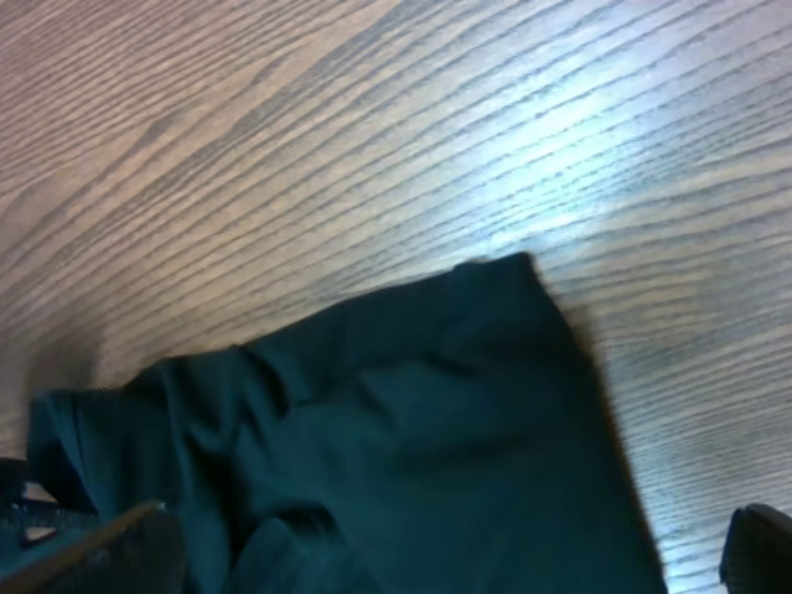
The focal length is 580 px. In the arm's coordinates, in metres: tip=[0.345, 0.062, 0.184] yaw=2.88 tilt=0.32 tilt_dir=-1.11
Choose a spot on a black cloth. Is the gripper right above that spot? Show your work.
Black cloth: at (372, 451)
Spot straight below the gripper: (535, 331)
Offset right in the picture ≈ -0.067 m
Offset up in the picture ≈ -0.052 m
Picture right, in the arm's axes = (cos(yaw), sin(yaw)) = (cos(2.88), sin(2.88)) = (-0.966, 0.259)
Picture up, in the arm's axes = (-sin(yaw), cos(yaw)) = (-0.259, -0.966)
Move = offset right * picture right + offset up * picture up = -0.067 * (-0.966, 0.259) + (-0.052) * (-0.259, -0.966) = (0.078, 0.033) m
Goal = tip + move = (0.345, 0.062) + (0.078, 0.033) = (0.423, 0.095) m
Distance to move = sqrt(0.078^2 + 0.033^2) = 0.085 m
Lined up (within 0.02 m)? 0.085 >= 0.02, so no
